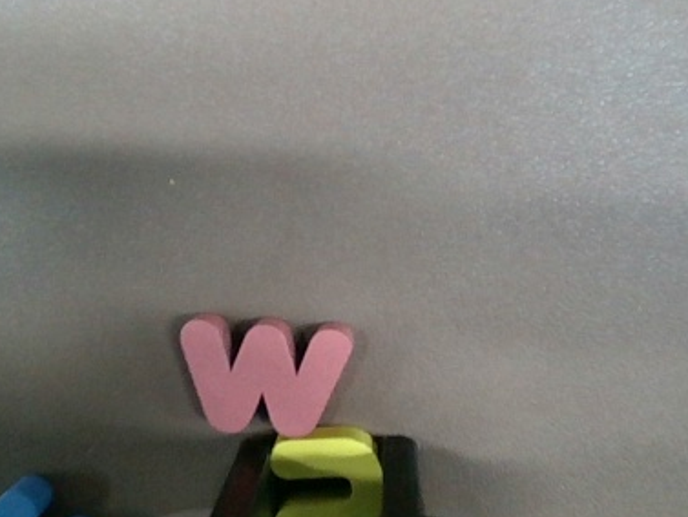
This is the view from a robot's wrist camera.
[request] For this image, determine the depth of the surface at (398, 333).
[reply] ~0.156 m
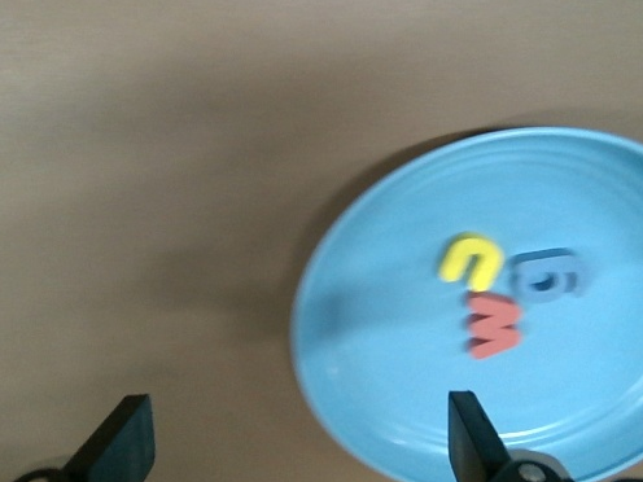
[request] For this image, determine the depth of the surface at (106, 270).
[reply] ~0.251 m
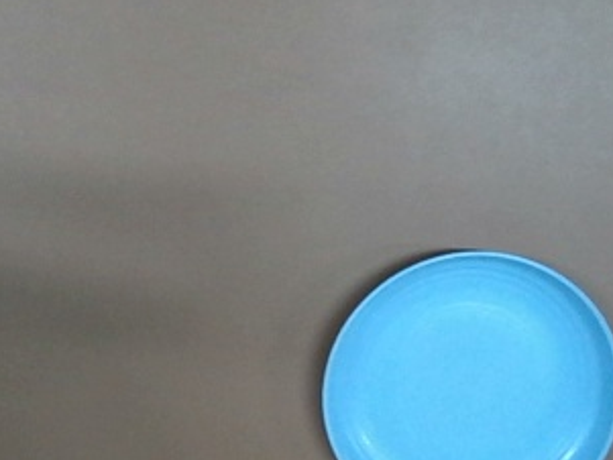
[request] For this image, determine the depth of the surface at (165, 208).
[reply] ~0.528 m
